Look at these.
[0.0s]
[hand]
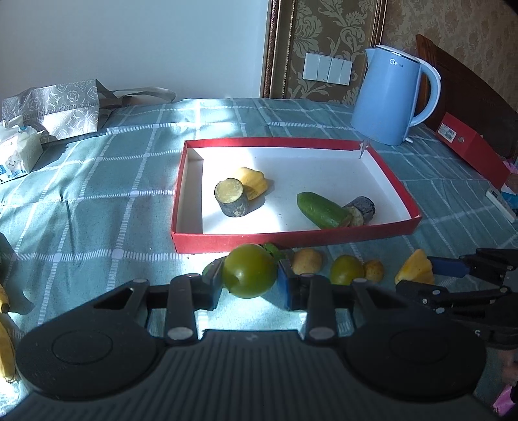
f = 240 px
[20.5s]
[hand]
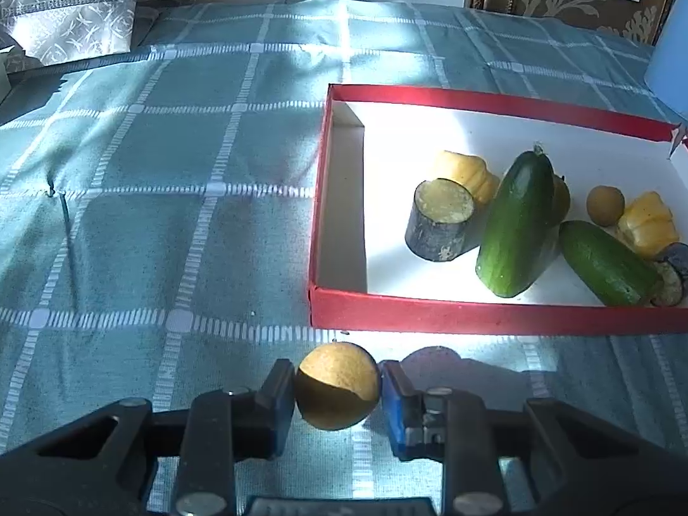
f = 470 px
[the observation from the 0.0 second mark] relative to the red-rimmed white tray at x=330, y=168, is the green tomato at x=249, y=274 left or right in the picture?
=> left
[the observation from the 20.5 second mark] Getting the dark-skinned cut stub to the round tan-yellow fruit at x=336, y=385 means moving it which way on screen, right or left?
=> left
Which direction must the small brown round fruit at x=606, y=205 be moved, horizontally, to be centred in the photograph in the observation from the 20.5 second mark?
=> left
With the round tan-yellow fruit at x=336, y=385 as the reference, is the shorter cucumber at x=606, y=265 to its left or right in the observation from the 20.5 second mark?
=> right
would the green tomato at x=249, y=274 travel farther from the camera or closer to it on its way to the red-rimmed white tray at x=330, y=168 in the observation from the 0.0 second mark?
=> farther
